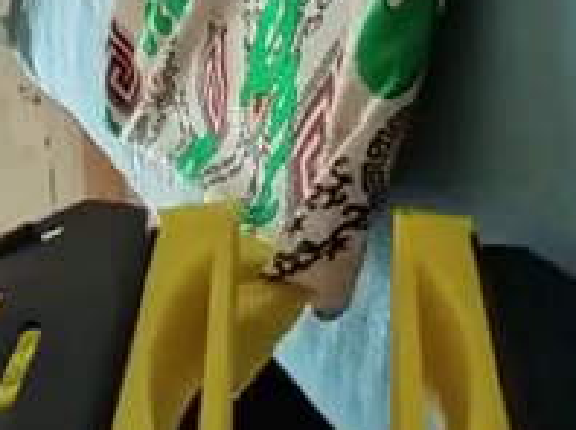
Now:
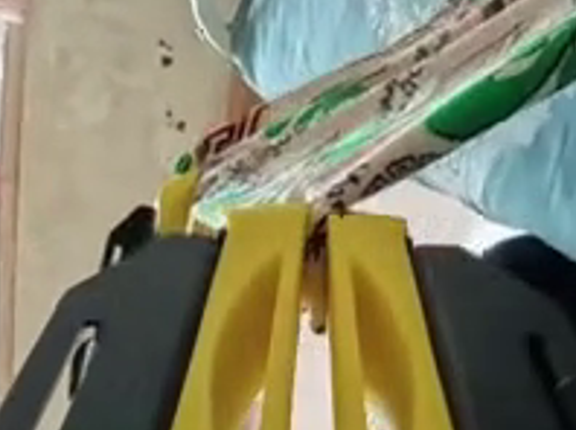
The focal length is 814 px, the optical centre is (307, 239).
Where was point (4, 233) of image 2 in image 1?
out of view
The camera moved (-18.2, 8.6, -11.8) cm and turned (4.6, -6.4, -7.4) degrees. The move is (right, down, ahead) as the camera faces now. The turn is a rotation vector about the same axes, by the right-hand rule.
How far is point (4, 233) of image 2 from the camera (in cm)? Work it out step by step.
In image 1: out of view, so can't triangulate
Depth by eye ~ 465.5 cm
